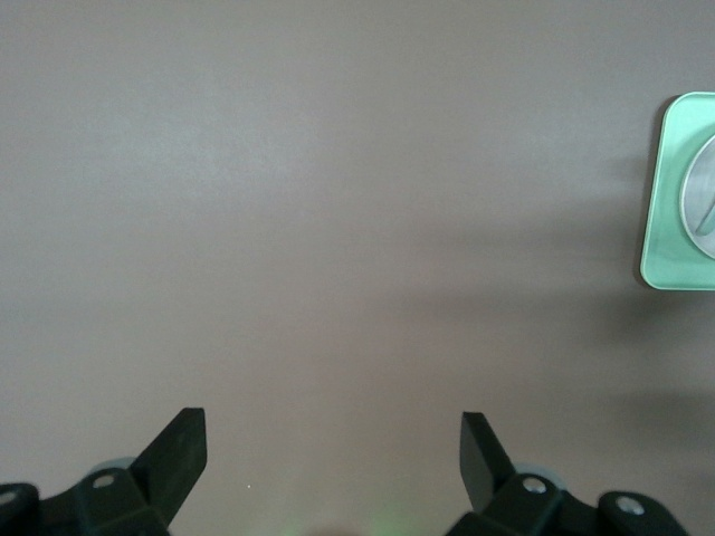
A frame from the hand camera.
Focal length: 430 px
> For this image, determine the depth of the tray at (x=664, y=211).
Approximately 23 inches.
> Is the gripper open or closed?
The gripper is open.
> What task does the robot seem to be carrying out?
The task isn't clear, as the gripper is just held open over a mostly bare surface.
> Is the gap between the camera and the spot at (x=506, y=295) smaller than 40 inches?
Yes.
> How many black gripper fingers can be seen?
Two black gripper fingers can be seen.
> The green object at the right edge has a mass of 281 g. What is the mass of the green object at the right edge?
The green object has a mass of 281 g.
